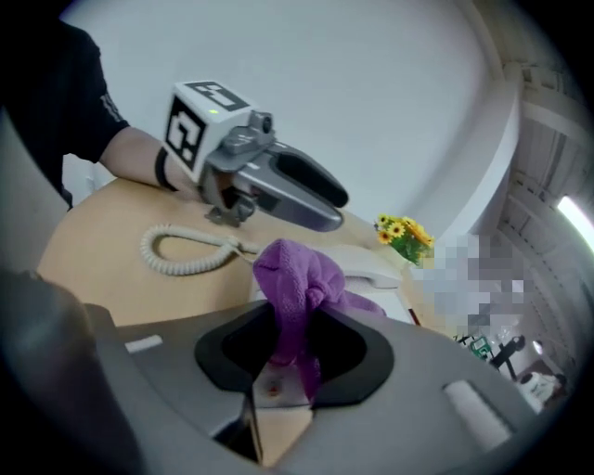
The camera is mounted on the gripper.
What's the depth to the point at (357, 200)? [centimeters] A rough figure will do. roughly 74 centimeters
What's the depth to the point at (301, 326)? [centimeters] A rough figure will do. roughly 8 centimeters
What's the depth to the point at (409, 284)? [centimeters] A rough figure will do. roughly 41 centimeters
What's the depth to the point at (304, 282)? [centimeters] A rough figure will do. roughly 9 centimeters
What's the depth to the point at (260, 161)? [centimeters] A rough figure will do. roughly 12 centimeters
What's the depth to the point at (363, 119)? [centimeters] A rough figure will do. roughly 48 centimeters
